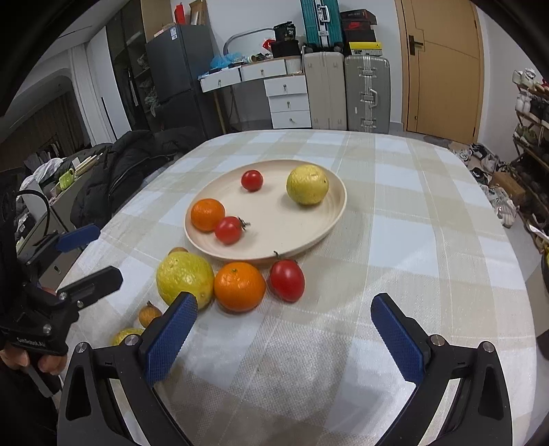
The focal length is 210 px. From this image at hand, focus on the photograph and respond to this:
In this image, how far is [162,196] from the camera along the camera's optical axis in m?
0.39

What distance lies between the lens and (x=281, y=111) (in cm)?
191.2

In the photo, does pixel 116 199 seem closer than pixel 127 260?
No

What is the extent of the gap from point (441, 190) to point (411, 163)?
0.10 meters

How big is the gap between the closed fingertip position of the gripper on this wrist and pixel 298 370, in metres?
0.07

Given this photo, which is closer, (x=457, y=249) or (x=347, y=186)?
(x=457, y=249)

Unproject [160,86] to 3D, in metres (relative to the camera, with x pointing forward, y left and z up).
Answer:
(1.677, 1.470, 1.785)

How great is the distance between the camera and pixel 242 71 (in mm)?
1611

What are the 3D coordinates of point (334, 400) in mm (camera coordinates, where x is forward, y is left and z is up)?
(120, -37, -123)

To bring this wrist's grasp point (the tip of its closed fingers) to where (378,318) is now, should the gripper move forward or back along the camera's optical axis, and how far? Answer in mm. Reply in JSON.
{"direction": "back", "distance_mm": 30}

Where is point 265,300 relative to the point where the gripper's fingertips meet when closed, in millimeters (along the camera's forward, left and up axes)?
(66, 19, -23)

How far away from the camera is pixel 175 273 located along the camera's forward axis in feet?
0.53

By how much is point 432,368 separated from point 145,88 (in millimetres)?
3197

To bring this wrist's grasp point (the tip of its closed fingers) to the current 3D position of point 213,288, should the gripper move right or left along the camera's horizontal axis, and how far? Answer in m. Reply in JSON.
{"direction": "left", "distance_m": 0.064}

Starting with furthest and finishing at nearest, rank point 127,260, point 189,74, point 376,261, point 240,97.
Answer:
point 240,97, point 189,74, point 127,260, point 376,261

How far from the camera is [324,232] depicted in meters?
0.21

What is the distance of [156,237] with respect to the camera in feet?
0.95

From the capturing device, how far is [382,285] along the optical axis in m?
0.19

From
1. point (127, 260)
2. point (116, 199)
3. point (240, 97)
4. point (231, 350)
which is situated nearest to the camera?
point (231, 350)

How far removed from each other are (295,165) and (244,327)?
0.26m

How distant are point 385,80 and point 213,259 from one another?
2119 mm

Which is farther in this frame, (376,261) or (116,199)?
(116,199)

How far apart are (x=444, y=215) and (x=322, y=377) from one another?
26.8cm

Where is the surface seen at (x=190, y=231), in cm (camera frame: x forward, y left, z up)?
(24.6, 11.9, 0.8)

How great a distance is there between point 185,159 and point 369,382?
2.063 ft

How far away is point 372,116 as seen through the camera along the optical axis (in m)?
1.68

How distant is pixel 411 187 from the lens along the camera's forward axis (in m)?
0.29
